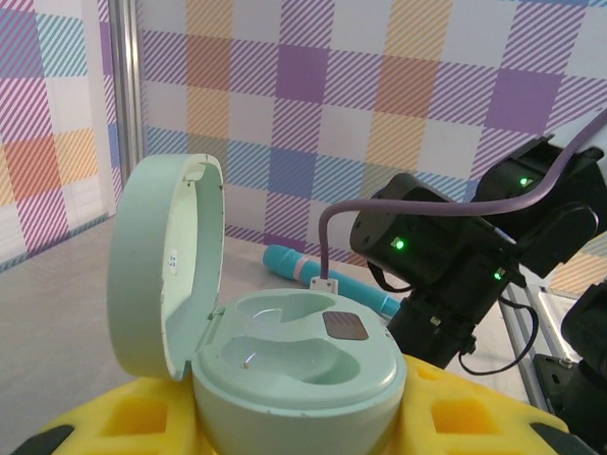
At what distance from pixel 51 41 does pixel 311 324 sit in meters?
0.722

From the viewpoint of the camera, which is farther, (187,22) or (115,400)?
(187,22)

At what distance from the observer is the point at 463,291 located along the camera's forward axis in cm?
29.9

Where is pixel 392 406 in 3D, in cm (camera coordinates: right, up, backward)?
(1.4, -2.8, -6.3)

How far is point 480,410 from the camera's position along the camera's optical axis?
66mm

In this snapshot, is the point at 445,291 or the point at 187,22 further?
the point at 187,22

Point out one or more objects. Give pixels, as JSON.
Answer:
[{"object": "open charging case", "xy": [297, 377]}]

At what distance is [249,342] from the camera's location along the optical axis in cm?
7.6

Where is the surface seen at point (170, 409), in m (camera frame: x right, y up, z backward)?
(-0.021, -0.030, -0.064)

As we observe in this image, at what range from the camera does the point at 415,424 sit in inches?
2.37

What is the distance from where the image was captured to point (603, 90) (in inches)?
22.89

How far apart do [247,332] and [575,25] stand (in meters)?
0.694

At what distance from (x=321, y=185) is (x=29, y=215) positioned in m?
0.490

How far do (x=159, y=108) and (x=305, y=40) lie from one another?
31.8 cm

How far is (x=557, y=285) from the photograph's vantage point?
0.693 m

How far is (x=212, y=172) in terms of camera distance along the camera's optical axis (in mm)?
90

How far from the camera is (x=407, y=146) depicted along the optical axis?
2.234ft

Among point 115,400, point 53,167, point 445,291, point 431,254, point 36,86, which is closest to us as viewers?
point 115,400
